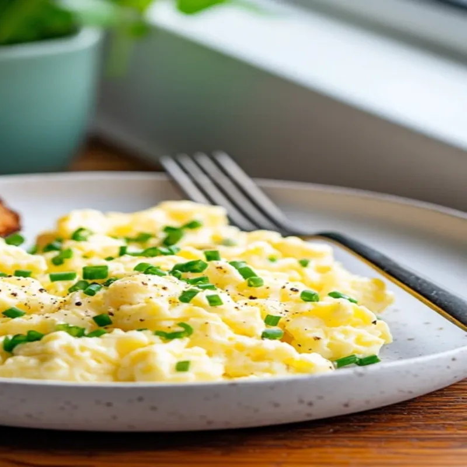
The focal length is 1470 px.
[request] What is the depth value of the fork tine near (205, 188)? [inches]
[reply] That's 20.8in.
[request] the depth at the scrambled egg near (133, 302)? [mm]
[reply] 386mm or so.
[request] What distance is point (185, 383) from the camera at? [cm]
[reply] That's 36.2cm.
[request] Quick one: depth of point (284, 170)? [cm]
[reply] It's roughly 60.1cm from the lens.
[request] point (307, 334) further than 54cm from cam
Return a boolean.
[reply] false
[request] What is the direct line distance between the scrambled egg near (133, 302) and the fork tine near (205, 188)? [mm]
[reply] My estimate is 149mm.
